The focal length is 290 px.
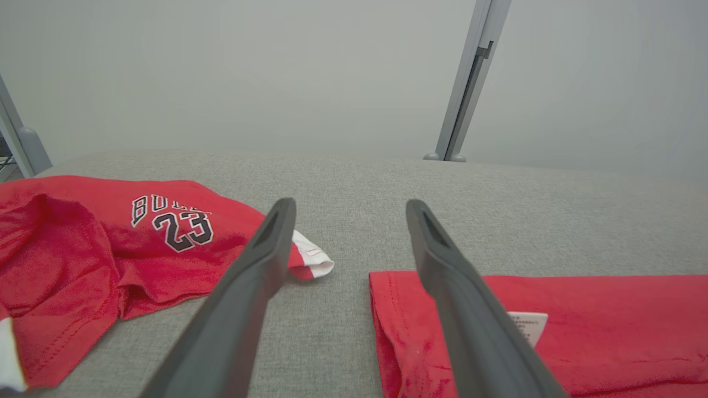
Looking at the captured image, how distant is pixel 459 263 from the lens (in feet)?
0.251

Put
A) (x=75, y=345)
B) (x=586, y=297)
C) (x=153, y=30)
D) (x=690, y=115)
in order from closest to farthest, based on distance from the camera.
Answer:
(x=75, y=345), (x=586, y=297), (x=153, y=30), (x=690, y=115)

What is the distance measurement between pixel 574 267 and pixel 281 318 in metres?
0.238

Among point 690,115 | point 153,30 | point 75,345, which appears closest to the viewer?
point 75,345

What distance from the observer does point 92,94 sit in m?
0.612

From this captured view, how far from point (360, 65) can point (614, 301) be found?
1.827ft

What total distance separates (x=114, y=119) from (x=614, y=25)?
109.1 cm

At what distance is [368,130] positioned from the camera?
2.235 ft

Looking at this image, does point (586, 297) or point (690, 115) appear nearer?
point (586, 297)

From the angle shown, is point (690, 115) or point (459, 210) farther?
point (690, 115)

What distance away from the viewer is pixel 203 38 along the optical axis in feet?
1.835

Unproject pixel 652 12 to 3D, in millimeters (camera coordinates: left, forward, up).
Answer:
(-613, 543, 384)

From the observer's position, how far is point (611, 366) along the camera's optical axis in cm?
16.5

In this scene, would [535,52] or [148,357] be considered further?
[535,52]

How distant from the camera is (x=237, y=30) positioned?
0.554m

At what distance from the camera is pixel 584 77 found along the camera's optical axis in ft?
2.029

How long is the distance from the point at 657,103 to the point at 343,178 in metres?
0.829

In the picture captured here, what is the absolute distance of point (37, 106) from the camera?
2.040 feet

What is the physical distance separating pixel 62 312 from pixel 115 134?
660 mm

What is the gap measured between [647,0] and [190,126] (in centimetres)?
99.8

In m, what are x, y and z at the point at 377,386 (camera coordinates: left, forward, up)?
(-0.013, 0.163, -0.103)

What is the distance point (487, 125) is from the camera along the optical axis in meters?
0.682

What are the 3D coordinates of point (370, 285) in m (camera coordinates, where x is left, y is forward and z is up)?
(-0.011, 0.209, -0.061)
